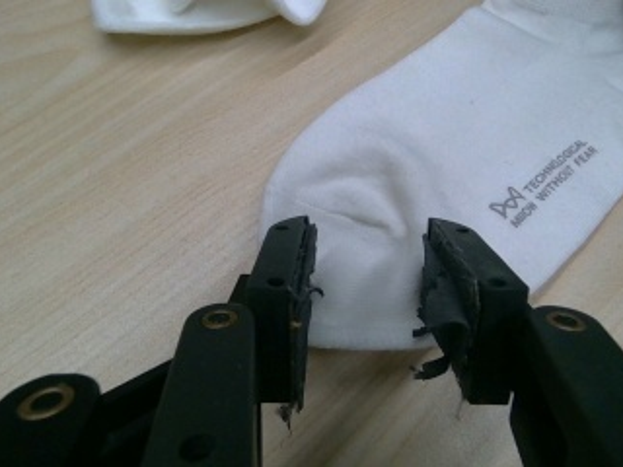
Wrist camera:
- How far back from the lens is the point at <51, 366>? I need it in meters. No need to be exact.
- The distance between the lens and the point at <51, 366> is 0.11 meters.
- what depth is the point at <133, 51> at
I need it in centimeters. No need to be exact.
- Seen from the camera, the point at <133, 51> lies at a depth of 15 centimeters.
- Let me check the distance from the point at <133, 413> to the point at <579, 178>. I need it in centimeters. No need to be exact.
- The point at <579, 178> lies at a distance from the point at <133, 413> of about 14 centimeters.
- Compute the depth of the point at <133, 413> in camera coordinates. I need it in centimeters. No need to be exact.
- The distance between the lens and the point at <133, 413> is 6 centimeters.
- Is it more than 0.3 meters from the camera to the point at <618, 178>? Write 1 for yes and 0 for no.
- 0
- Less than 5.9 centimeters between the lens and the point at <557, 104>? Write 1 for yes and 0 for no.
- 0
